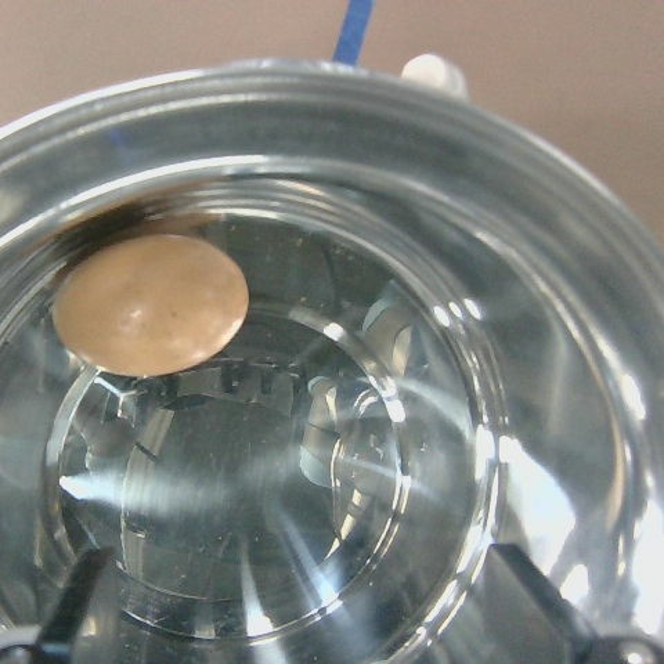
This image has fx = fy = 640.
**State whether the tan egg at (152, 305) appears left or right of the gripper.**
Left.

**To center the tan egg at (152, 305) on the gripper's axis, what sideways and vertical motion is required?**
0.040 metres left / 0.063 metres up.

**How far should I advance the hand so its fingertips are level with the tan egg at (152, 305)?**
0.033 metres.

